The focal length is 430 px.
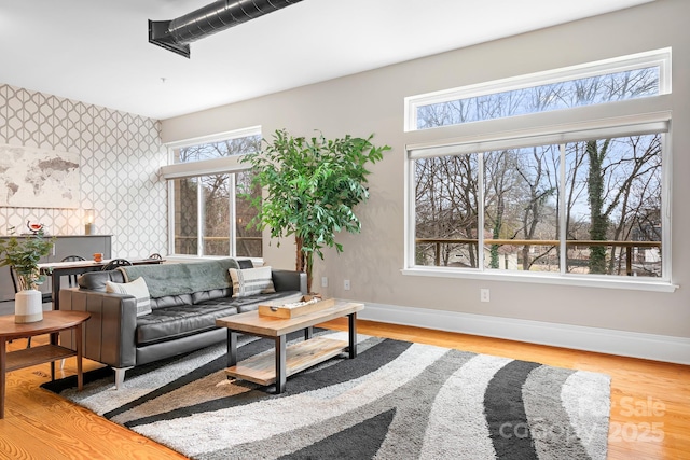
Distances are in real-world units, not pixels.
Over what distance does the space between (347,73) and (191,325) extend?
3.48m

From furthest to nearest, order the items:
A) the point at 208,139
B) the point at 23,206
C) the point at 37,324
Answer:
the point at 208,139, the point at 23,206, the point at 37,324

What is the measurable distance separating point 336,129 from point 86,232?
4.01 m

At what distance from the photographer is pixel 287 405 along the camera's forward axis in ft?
8.63

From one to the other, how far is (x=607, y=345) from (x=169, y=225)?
6.61 metres

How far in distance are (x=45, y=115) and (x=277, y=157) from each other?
10.9 ft

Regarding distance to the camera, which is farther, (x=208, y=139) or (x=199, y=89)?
(x=208, y=139)

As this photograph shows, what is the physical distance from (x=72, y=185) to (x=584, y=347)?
6.77 m

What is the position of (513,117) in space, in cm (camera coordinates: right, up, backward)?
(166, 110, -421)

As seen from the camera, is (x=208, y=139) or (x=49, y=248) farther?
(x=208, y=139)

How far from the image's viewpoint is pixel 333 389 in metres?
2.89

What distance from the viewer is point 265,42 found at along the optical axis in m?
4.36

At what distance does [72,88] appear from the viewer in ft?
18.7

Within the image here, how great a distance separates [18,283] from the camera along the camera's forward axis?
12.5 ft

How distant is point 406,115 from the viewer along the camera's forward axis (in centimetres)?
491

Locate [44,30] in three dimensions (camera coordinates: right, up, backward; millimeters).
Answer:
(-2842, 1888, -4047)

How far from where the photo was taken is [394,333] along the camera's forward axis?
4.48 m

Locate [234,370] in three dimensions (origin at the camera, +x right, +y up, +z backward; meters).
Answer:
(-0.78, -0.99, -3.01)

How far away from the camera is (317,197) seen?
491 centimetres

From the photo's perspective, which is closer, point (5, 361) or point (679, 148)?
point (5, 361)

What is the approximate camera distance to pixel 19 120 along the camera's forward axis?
5656 mm

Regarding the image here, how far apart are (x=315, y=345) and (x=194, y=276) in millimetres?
1483

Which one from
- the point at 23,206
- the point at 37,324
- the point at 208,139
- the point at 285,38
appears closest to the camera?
the point at 37,324
